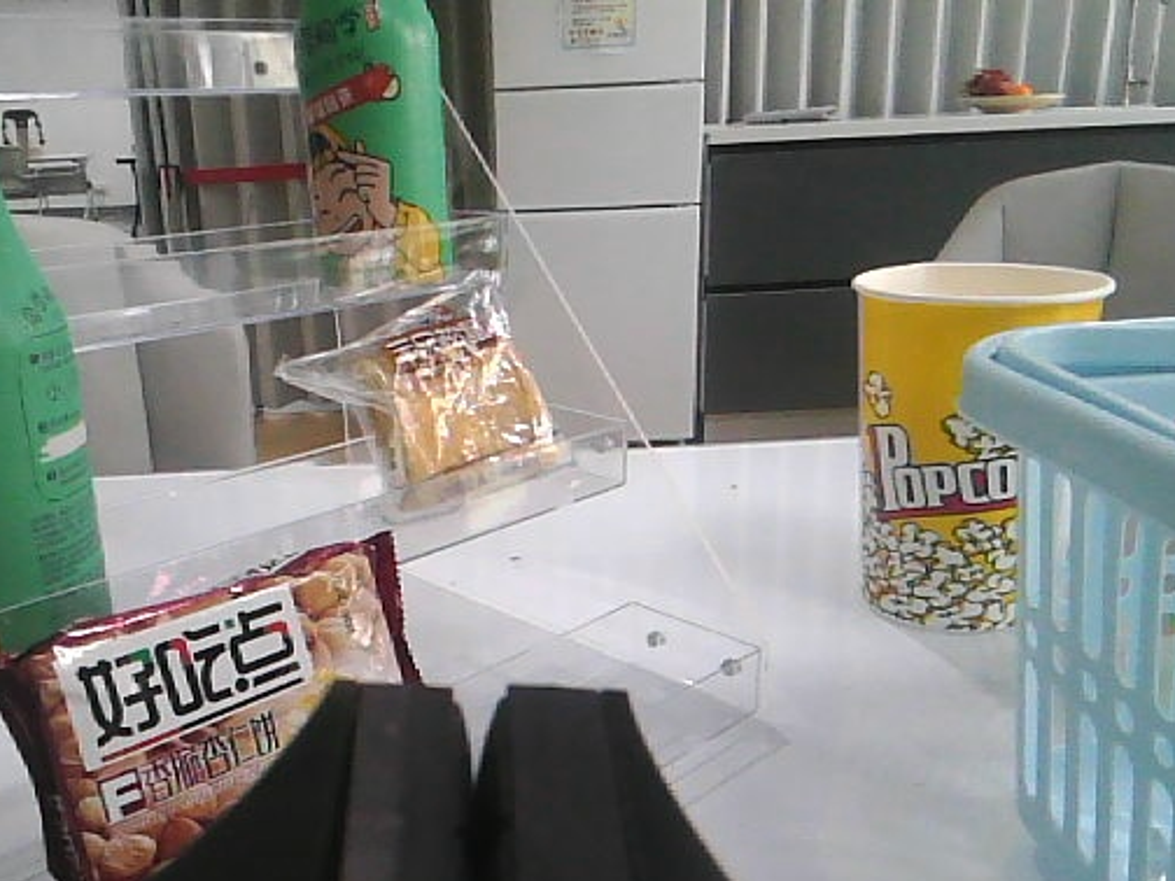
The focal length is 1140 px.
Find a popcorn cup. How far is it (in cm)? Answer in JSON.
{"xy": [936, 476], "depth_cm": 57.2}
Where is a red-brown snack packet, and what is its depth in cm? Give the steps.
Location: (148, 712)
Edges: (33, 785), (408, 655)
Size in pixels = sqrt((408 - 33)**2 + (785 - 655)**2) = 397 px
True size ~ 13.0 cm
Depth = focal length * true size / size in pixels = 1140 * 13.0 / 397 = 37.3 cm
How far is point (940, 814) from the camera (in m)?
0.449
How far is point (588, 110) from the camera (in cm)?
319.2
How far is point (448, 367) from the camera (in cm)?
50.0
